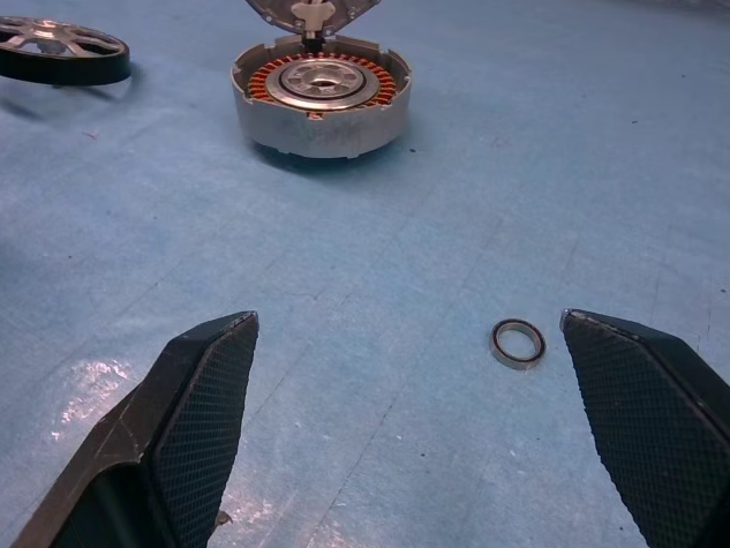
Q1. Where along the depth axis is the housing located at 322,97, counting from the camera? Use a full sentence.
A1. The camera sees the housing located at 322,97 at a depth of 0.236 metres.

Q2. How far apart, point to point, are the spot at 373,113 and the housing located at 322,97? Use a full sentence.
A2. Between the spot at 373,113 and the housing located at 322,97, the distance is 0.028 metres.

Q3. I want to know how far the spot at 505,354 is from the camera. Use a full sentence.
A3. The camera depth at the spot at 505,354 is 0.170 metres.

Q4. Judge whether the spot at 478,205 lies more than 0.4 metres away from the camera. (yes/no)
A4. no

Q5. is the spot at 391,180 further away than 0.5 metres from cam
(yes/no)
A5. no

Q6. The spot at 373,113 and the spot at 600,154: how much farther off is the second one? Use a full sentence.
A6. From the viewpoint, the spot at 600,154 is farther than the spot at 373,113 by approximately 0.036 metres.

